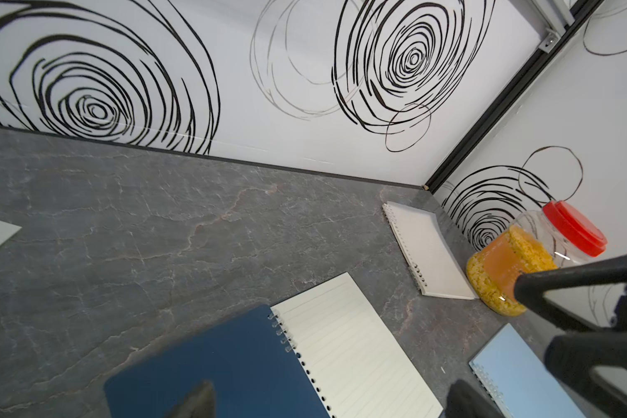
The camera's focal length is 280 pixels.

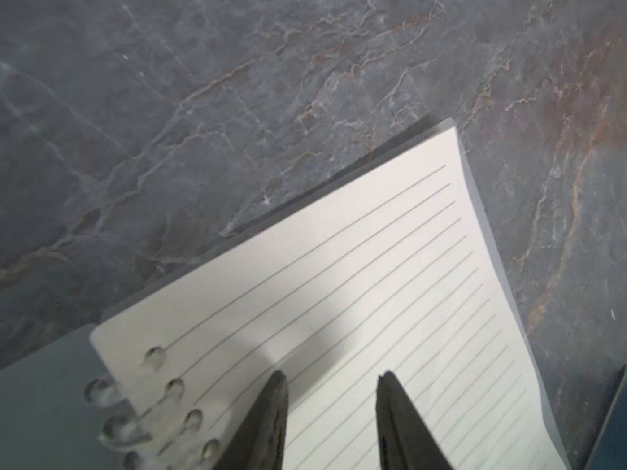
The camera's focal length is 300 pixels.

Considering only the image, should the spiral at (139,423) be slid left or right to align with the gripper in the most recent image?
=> right
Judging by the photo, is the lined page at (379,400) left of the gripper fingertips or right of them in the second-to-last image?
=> right
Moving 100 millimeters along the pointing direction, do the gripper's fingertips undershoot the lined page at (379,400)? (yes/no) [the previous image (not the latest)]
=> Yes
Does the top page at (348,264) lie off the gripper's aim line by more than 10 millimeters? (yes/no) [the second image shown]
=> Yes
